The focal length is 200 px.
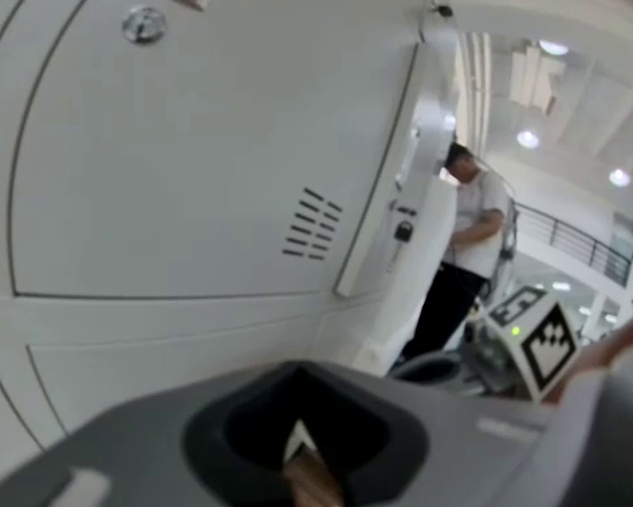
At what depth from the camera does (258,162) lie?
12.4cm

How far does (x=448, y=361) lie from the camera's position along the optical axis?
172mm

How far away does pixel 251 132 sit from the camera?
0.368 feet

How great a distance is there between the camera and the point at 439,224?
1.639 ft

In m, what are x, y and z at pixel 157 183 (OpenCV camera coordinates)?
(-0.080, -0.037, 0.083)

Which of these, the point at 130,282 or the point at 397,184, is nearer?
the point at 130,282

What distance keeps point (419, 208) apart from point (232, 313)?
0.462 meters

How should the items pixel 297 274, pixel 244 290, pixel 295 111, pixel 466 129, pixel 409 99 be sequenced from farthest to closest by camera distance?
1. pixel 466 129
2. pixel 409 99
3. pixel 297 274
4. pixel 244 290
5. pixel 295 111

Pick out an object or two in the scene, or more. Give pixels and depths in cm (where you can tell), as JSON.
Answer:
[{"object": "shut locker door", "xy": [176, 148], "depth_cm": 8.4}, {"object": "narrow slab", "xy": [384, 192], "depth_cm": 25.2}, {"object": "person", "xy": [464, 246]}]

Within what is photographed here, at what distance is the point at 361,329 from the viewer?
456 millimetres

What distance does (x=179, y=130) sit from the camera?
81 mm

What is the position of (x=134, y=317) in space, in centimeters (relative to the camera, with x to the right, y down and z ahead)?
(-10.9, 3.8, 9.1)

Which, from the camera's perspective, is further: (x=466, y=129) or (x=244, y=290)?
(x=466, y=129)

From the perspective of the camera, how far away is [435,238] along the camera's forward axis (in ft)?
1.650

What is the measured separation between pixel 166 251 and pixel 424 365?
0.250 metres

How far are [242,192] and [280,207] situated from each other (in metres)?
0.036

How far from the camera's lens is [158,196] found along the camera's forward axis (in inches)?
3.37

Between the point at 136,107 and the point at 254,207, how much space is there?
0.297ft
